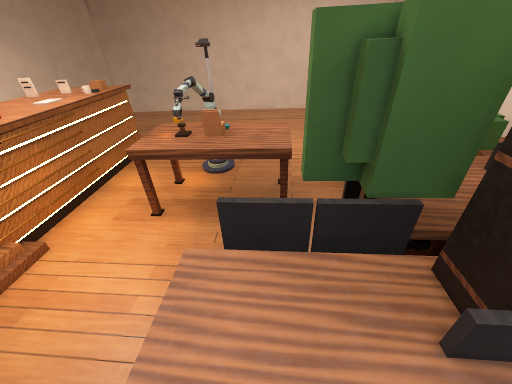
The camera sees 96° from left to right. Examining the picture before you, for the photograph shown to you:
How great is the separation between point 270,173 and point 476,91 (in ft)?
8.228

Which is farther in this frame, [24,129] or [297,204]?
[24,129]

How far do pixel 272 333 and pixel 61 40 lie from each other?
6627mm

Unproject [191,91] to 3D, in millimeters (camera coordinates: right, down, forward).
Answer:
(-1702, -2652, 6135)

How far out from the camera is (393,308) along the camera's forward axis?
0.813 m

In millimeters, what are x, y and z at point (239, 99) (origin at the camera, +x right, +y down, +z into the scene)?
(-436, -2445, 6147)

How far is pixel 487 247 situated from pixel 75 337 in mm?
2178

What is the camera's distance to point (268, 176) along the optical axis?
316.2 centimetres

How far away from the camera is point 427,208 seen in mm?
1260

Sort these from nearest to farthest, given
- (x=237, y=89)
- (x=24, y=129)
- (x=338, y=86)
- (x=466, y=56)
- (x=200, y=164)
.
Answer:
(x=466, y=56), (x=338, y=86), (x=24, y=129), (x=200, y=164), (x=237, y=89)

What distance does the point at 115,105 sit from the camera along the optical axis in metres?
3.394

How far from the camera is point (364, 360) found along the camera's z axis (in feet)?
2.256

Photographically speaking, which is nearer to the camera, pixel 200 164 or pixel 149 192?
pixel 149 192

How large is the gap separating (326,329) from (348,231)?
1.556ft

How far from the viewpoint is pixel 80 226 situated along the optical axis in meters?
2.451

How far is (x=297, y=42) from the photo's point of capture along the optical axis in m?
5.350

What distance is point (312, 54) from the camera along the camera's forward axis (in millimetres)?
895

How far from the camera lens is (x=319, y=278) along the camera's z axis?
36.48 inches

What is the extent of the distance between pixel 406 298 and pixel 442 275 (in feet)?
0.573

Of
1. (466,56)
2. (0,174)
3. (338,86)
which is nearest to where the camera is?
(466,56)

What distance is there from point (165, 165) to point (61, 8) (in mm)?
4305

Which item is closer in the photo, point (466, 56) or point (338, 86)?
point (466, 56)

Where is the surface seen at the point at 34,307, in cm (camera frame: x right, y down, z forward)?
(-162.0, 84.5, 170.1)
